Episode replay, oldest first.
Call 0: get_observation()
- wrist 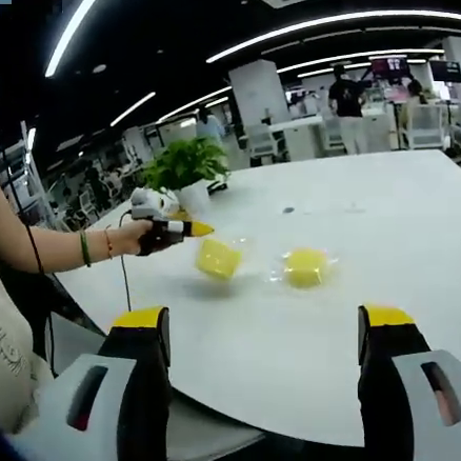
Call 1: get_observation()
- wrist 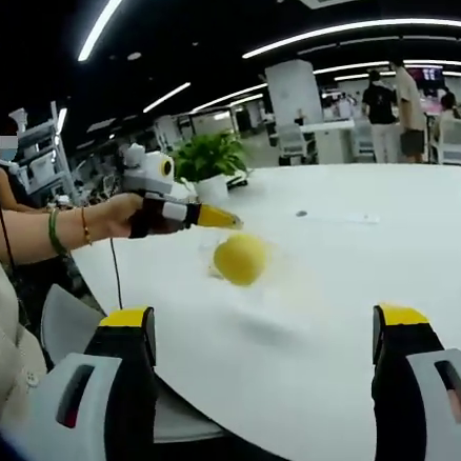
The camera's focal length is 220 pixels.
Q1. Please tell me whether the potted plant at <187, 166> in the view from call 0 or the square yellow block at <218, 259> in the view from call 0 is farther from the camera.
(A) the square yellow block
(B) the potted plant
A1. B

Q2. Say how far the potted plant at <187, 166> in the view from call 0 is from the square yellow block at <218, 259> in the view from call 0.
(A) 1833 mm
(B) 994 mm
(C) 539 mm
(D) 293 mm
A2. C

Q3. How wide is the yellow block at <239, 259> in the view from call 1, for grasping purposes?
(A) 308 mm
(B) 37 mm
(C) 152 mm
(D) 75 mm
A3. D

